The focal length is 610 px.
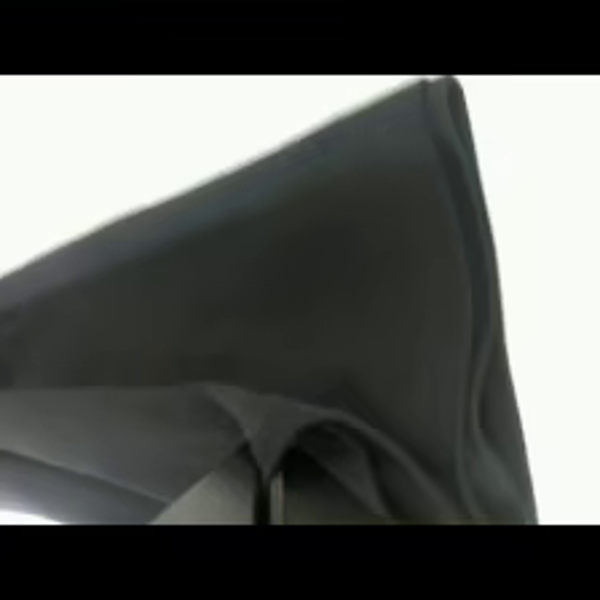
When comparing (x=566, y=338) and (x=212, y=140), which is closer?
(x=566, y=338)

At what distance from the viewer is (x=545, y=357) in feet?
0.64

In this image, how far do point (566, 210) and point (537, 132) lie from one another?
24 millimetres

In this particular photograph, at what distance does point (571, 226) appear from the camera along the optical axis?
0.18m

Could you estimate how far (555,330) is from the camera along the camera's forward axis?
0.19m

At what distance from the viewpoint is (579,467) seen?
0.638 feet

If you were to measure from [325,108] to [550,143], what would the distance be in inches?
3.09

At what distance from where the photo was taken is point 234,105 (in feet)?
0.81

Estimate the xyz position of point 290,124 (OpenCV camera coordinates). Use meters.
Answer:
(0.011, -0.079, 0.232)

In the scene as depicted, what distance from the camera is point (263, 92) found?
0.24 meters

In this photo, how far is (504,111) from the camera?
18.4 centimetres

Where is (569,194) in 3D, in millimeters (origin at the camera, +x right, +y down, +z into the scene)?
(89, -40, 179)

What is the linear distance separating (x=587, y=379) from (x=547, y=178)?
6.2cm

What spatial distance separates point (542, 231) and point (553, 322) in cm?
2.8

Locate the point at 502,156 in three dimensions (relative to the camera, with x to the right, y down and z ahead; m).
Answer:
(0.073, -0.054, 0.187)

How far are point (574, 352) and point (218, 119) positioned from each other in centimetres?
16.2

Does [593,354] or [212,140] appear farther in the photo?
[212,140]

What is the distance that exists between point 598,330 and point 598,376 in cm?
1.4

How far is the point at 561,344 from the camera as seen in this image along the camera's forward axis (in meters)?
0.19

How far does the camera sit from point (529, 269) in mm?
190
